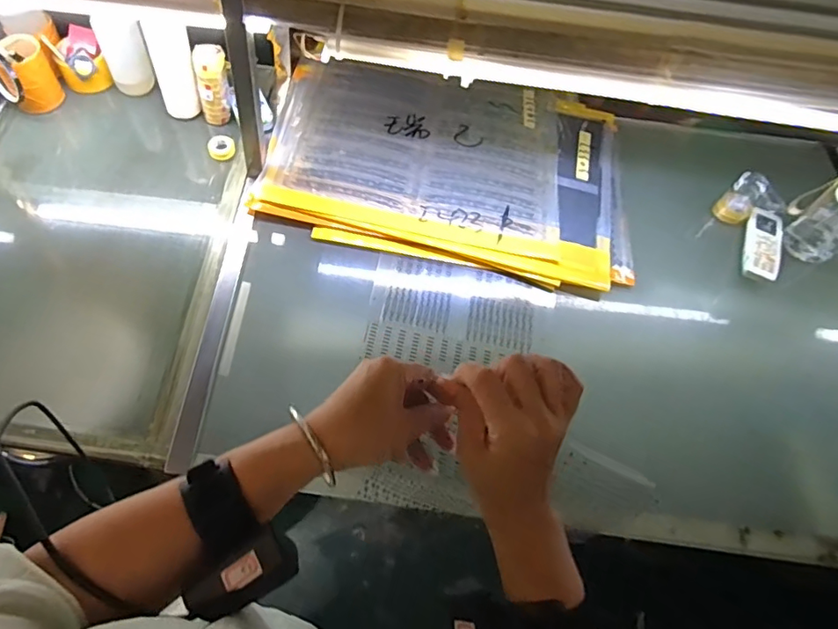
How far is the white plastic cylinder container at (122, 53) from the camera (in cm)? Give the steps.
Opposite edges: (110, 10), (142, 96)
Real size ≈ 16.6 cm
Size in the image = sqrt((142 - 110)^2 + (96 - 10)^2) = 92 px
Focal length ≈ 520 px
Distance = focal length * real size / size in the image = 520 * 16.6 / 92 = 93.8 cm
